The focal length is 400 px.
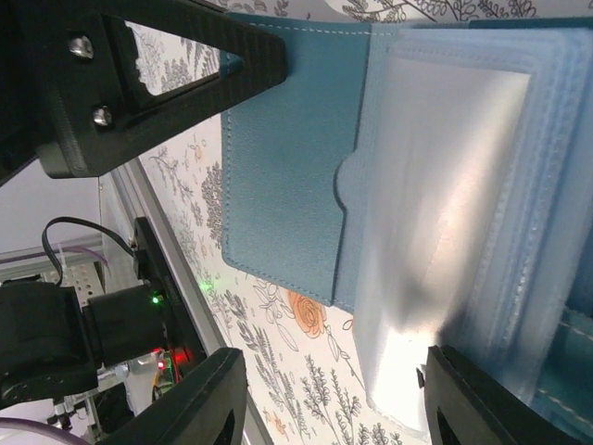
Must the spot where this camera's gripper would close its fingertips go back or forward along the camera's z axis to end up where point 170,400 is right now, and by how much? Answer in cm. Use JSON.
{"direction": "back", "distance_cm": 2.6}

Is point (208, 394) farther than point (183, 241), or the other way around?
point (183, 241)

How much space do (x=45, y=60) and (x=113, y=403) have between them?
3384mm

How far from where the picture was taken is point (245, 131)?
158 millimetres

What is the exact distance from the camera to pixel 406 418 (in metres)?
0.103

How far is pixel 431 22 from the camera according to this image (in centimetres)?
10.7

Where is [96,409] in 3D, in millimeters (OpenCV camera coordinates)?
(-1385, 1305, 2881)

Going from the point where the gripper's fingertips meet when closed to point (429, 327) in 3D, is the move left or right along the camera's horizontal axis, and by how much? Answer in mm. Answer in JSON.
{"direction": "right", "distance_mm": 21}

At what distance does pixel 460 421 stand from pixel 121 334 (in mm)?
327

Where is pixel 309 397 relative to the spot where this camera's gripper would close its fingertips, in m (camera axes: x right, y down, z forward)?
(-0.004, 0.056, 0.111)

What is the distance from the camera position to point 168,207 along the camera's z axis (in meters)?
0.358

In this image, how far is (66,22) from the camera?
120 mm

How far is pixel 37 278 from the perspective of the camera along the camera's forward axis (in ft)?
2.193

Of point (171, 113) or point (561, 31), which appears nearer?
point (561, 31)

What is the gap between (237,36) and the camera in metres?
0.135

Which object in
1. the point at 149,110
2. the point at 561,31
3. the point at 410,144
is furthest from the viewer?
the point at 149,110

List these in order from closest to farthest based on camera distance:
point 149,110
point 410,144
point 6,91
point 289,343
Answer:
point 410,144 < point 6,91 < point 149,110 < point 289,343

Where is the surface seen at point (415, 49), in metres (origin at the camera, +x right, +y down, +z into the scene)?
(0.027, -0.040, 0.089)

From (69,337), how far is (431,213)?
315mm

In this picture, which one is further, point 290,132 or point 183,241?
point 183,241

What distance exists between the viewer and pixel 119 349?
34.1cm

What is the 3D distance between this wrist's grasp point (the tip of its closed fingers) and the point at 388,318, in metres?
0.018

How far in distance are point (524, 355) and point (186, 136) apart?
10.17 inches

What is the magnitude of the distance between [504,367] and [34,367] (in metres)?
0.323

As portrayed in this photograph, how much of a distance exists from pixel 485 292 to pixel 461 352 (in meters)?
0.016

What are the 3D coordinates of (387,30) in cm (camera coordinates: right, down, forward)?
(2.8, -5.9, 12.0)

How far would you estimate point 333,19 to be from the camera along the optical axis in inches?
5.46
